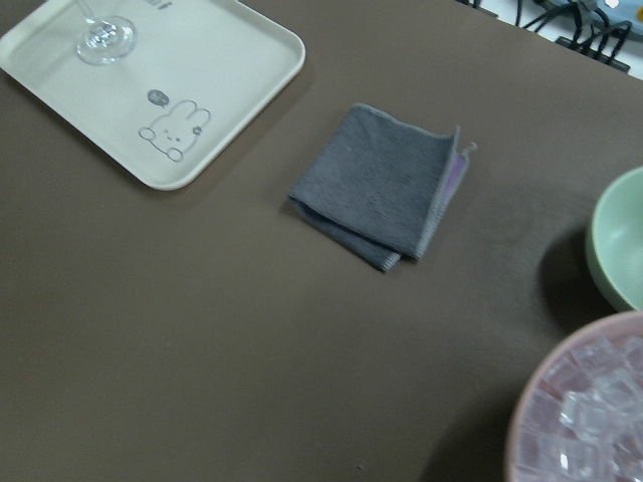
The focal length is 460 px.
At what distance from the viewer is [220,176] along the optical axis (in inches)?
17.48

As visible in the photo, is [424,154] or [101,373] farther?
[424,154]

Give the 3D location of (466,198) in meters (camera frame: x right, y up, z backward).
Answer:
(0.128, 0.037, -0.415)

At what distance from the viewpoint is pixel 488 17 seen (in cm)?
49.2

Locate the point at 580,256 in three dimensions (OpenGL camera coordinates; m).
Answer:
(0.214, -0.014, -0.386)

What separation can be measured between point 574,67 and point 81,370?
1.747 ft

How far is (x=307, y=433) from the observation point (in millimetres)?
351

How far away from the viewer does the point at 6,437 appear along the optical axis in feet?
1.202

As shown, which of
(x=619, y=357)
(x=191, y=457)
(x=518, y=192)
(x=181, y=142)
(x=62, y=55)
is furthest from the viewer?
(x=62, y=55)

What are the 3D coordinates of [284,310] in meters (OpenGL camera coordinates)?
(-0.032, -0.060, -0.389)

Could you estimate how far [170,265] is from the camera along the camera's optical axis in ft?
1.353

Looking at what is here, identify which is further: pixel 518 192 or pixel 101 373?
pixel 518 192

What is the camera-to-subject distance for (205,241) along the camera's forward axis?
41.9 cm

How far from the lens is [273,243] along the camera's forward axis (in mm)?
413

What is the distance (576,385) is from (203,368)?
0.887ft

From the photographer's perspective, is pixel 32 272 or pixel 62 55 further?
pixel 62 55

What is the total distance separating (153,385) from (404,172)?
0.279 m

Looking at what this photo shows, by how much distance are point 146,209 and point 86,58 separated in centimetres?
21.0

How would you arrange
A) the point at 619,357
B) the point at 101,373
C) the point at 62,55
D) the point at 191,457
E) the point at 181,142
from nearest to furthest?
the point at 619,357, the point at 191,457, the point at 101,373, the point at 181,142, the point at 62,55

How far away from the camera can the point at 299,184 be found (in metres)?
0.410

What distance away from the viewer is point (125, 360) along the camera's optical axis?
15.07 inches

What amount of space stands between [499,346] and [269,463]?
197mm

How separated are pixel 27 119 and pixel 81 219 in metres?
0.146
